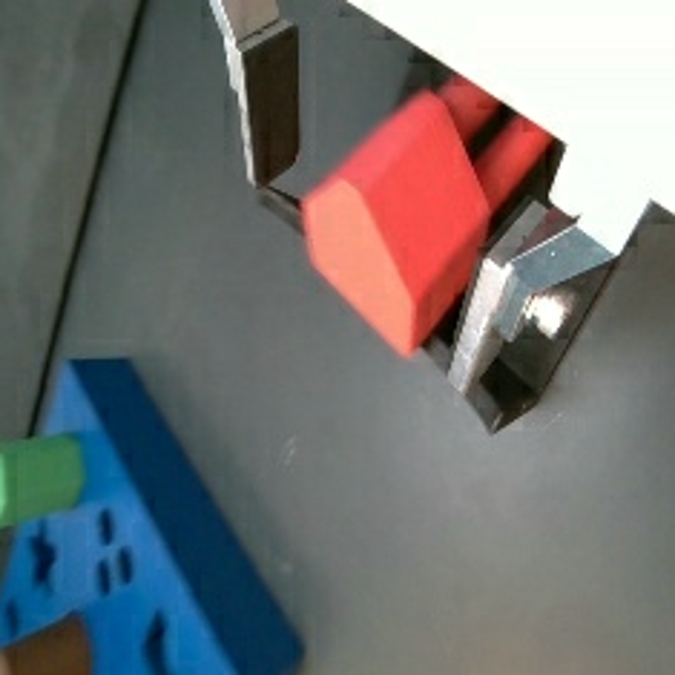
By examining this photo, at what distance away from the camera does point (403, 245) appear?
0.461 ft

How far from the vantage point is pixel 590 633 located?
19.0 centimetres

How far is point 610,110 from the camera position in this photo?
0.209 feet

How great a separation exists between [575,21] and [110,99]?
0.404m

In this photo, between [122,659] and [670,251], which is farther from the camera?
[122,659]

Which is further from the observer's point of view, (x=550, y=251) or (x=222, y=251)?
(x=222, y=251)

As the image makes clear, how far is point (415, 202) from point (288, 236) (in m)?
0.150

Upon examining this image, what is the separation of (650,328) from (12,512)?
35.9cm

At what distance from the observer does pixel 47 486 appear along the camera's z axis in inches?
11.61

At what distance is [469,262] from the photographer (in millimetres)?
161

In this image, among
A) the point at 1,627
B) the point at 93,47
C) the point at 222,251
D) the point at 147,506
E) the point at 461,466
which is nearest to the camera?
the point at 461,466

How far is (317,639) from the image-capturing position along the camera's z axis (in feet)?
0.870

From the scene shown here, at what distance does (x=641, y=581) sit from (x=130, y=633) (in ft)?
0.928

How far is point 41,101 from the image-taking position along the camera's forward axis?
36.7 centimetres

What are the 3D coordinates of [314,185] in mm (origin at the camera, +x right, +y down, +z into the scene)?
(-14, -69, 271)

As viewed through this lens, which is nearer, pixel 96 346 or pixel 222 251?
pixel 222 251

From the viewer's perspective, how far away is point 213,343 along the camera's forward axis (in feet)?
1.034

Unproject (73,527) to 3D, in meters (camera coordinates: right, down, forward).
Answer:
(-0.192, 0.104, 0.321)

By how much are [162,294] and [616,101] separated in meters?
0.334

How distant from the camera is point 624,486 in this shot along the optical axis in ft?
0.606

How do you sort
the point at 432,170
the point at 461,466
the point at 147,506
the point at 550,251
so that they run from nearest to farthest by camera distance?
the point at 550,251
the point at 432,170
the point at 461,466
the point at 147,506

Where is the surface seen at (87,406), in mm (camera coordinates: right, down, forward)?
(-176, 37, 313)

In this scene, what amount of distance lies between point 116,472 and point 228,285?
11.9 cm
